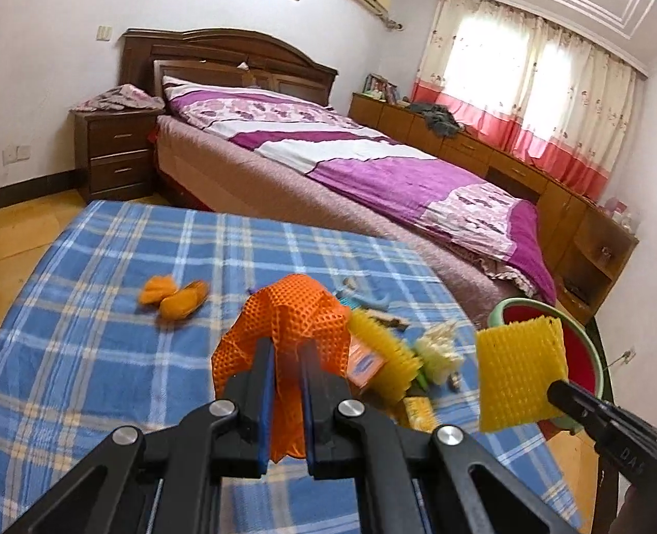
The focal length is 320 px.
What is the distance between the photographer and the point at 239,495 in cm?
16.5

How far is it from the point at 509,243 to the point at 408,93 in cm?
317.8

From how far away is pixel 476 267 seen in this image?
0.834 m

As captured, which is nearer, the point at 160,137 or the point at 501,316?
the point at 501,316

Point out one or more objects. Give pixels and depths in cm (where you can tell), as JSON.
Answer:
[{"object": "counter", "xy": [99, 337], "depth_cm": 22.4}, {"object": "bed", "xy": [347, 155]}, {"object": "nightstand", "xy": [117, 155], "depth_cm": 131.0}, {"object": "orange foam net", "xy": [290, 315]}]

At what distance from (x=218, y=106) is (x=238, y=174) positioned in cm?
71.8

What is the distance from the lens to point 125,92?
49.95 inches

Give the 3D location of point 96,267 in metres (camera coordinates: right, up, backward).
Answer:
(-0.260, -0.001, -0.290)

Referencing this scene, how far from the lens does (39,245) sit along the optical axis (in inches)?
39.36

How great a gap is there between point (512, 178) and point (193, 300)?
3.186 metres

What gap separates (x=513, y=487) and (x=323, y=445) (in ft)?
0.156

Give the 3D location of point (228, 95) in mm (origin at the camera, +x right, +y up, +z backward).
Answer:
(-598, 1076, -1708)

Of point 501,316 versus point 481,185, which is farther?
point 481,185

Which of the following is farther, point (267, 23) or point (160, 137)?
point (267, 23)

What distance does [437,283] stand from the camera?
500 mm

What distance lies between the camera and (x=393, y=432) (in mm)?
70

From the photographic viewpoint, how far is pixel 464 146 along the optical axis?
2831mm

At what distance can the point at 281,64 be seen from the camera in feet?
7.311
